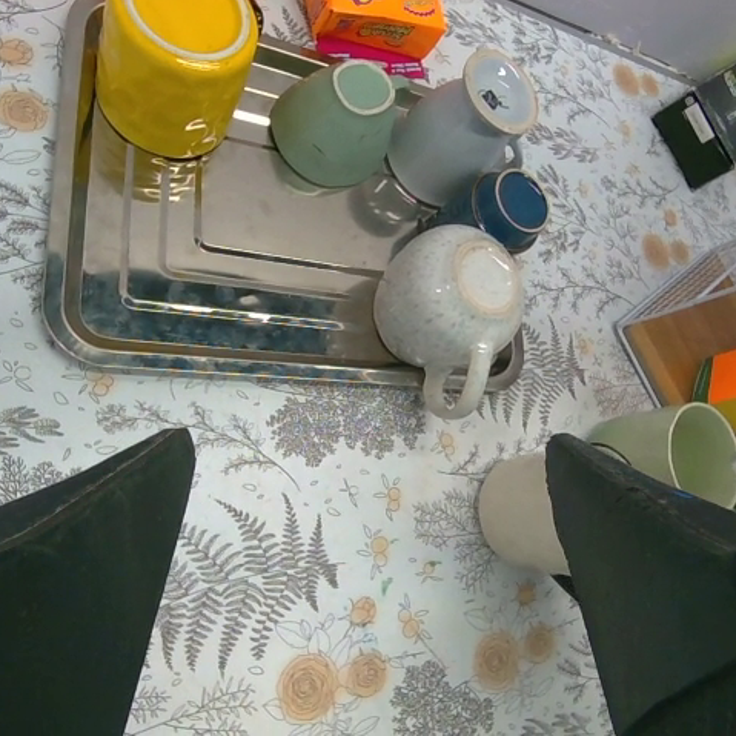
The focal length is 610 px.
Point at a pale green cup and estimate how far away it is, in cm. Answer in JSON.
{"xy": [684, 444], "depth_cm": 50.6}
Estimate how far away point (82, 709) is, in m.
0.095
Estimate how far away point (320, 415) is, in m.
0.414
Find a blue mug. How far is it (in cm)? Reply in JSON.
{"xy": [506, 205], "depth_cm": 42.1}
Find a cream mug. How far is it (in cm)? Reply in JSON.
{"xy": [449, 294], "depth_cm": 37.6}
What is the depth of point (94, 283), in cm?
36.2
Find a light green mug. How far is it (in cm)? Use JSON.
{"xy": [332, 122], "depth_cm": 40.7}
